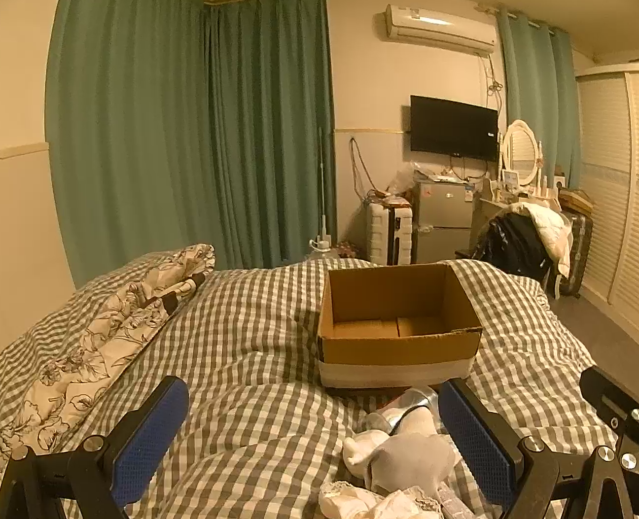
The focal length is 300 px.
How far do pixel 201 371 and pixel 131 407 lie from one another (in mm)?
135

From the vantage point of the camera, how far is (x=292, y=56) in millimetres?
1988

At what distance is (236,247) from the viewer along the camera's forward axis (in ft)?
7.96

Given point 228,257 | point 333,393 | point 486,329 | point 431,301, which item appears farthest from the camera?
point 228,257

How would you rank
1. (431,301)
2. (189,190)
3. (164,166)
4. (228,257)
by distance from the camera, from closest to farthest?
(431,301) < (164,166) < (189,190) < (228,257)

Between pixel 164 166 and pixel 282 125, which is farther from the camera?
pixel 282 125

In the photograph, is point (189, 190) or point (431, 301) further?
point (189, 190)

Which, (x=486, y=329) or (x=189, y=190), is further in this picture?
(x=189, y=190)

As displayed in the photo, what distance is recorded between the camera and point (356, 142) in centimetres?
215.0

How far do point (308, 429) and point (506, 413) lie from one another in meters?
0.23

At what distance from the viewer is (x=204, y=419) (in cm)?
31.4

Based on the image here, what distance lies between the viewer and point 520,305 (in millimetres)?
459

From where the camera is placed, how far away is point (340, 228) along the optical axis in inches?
93.76

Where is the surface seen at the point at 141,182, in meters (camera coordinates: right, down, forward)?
(-0.838, -0.389, 1.240)

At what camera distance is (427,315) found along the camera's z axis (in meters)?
0.54

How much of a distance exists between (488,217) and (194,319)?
2093mm

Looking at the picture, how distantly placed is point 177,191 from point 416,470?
1773mm

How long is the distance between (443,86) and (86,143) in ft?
7.57

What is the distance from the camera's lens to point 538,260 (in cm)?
110.1

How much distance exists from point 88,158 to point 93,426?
1.01 metres

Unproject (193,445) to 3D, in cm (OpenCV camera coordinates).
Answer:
(-14.3, 20.7, 27.3)

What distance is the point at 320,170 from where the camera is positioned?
2293 millimetres

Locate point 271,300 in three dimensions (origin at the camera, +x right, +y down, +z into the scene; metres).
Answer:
(-0.087, 0.075, 0.550)
